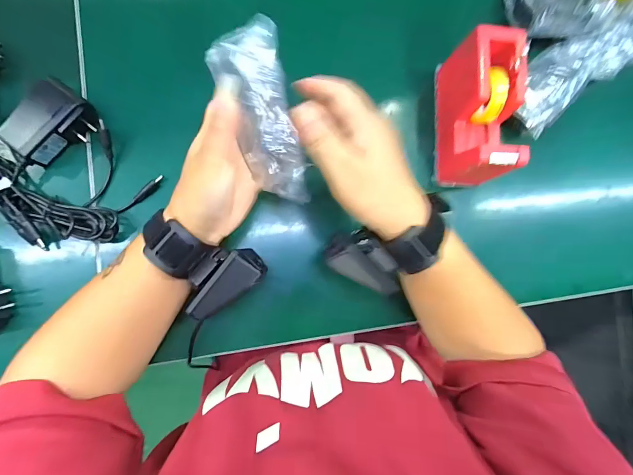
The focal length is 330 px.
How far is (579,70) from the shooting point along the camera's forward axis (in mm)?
356

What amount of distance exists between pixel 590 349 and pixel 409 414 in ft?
1.736

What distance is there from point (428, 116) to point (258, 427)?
13.78 inches

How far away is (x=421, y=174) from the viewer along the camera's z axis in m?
0.366

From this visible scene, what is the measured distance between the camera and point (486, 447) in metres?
0.216

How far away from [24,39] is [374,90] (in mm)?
357

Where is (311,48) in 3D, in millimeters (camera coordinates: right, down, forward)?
(-6, -214, 374)

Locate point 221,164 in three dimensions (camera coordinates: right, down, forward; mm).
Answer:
(-63, -48, 218)

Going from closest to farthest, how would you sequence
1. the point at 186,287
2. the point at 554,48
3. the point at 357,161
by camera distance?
the point at 357,161 < the point at 186,287 < the point at 554,48

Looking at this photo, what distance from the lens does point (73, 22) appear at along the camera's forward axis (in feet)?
1.061

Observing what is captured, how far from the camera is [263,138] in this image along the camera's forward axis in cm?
24.0

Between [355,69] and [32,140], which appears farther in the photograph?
[355,69]

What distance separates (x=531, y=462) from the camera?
193mm

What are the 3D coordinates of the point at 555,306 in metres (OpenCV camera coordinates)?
(0.462, 0.133, 0.637)

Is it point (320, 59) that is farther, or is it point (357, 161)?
point (320, 59)

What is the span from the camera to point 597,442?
0.671 feet

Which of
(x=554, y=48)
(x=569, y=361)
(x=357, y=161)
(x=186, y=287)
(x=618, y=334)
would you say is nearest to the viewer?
(x=357, y=161)

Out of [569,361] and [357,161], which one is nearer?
[357,161]

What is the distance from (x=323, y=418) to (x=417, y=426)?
67mm

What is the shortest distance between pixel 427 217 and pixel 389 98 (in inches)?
8.11

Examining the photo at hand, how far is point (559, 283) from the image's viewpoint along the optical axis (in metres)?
0.633

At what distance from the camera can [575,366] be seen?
23.46 inches

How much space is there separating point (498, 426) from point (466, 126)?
26.6 centimetres
